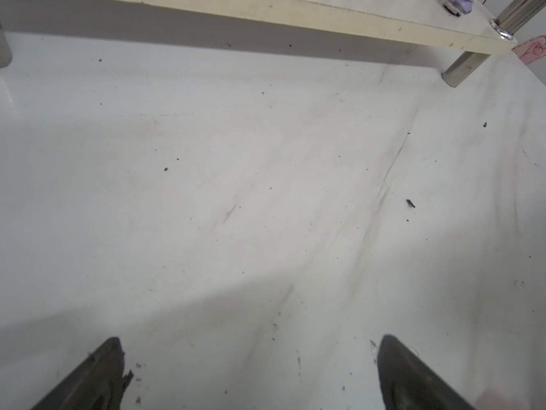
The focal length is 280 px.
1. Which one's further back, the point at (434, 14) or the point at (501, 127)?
the point at (501, 127)
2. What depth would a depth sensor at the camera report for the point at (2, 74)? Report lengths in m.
0.138m
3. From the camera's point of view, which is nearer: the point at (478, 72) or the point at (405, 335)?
the point at (405, 335)
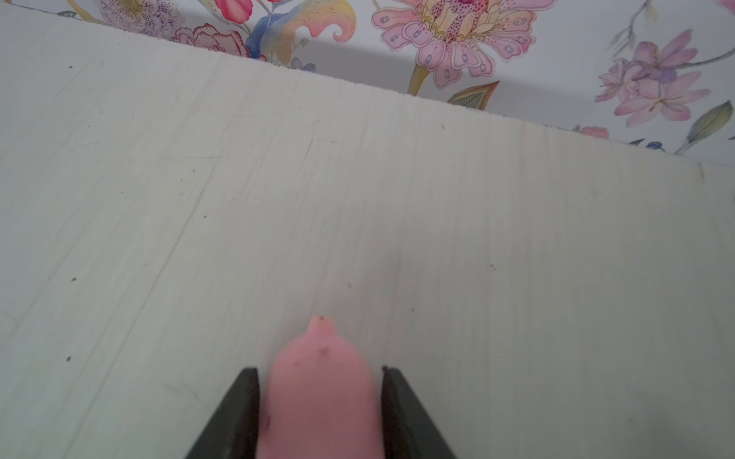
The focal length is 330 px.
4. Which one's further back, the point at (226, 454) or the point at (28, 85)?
the point at (28, 85)
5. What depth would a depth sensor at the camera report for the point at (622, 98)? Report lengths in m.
0.361m
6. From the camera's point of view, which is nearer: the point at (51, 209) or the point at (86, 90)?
the point at (51, 209)
